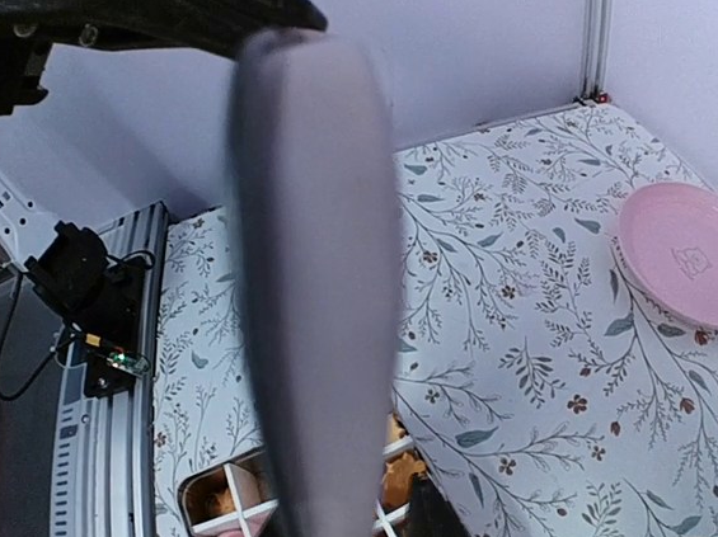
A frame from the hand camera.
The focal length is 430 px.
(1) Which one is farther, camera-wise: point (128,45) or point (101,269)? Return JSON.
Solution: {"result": "point (101,269)"}
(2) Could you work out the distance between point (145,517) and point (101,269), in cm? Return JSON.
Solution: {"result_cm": 24.9}
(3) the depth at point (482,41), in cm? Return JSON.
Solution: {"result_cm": 54.6}
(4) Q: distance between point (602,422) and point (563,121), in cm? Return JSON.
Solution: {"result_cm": 43.8}
